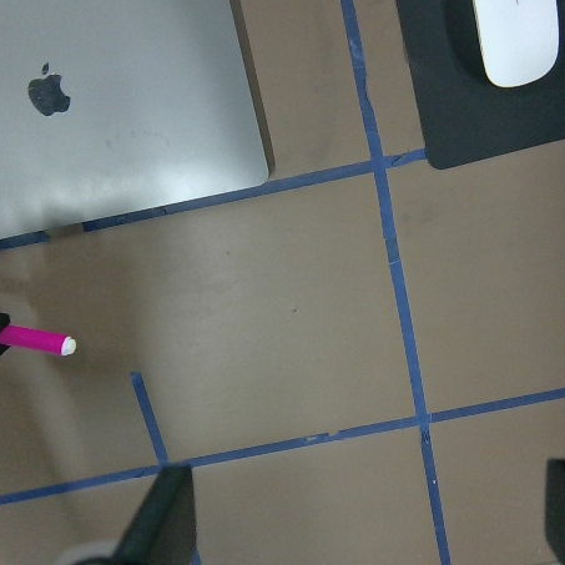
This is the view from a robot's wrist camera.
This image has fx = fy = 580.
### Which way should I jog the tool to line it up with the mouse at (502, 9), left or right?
right

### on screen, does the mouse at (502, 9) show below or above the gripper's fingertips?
above

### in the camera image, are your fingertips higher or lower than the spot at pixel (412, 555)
higher

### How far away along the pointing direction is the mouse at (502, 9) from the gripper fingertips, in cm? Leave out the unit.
27.8

